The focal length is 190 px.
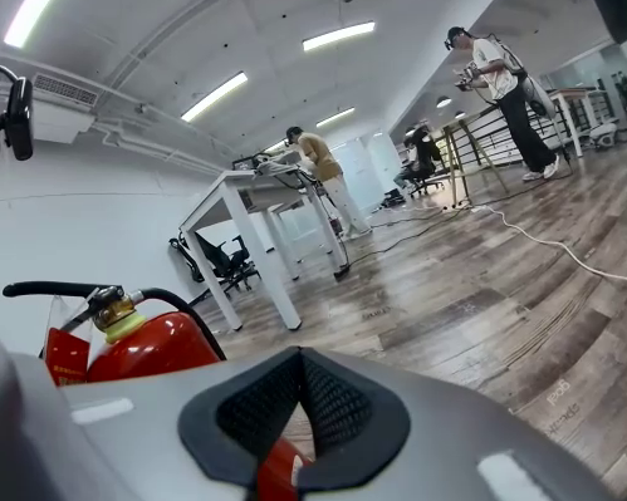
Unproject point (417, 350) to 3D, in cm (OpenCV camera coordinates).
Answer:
(28.6, 27.0, 44.6)

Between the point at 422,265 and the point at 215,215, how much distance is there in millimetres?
1138

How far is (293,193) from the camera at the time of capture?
1.242 meters

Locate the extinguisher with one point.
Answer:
(128,344)

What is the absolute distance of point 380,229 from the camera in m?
2.141

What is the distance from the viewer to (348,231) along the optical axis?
2279mm

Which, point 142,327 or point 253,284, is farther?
point 253,284

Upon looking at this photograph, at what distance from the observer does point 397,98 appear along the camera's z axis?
4128mm

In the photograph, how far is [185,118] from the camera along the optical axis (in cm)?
226.9

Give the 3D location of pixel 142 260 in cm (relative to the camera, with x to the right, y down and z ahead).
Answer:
(-245.4, 13.2, 214.5)

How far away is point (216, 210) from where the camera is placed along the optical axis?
0.911 meters

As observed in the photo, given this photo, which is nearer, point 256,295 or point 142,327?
point 142,327

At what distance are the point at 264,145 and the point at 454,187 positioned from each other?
5.272 meters

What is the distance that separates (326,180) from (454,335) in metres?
1.971

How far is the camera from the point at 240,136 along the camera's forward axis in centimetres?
493.0

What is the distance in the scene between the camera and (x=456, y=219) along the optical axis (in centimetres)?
125.5

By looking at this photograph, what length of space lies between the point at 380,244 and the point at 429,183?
8.645 ft

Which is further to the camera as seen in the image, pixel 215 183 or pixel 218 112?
pixel 218 112
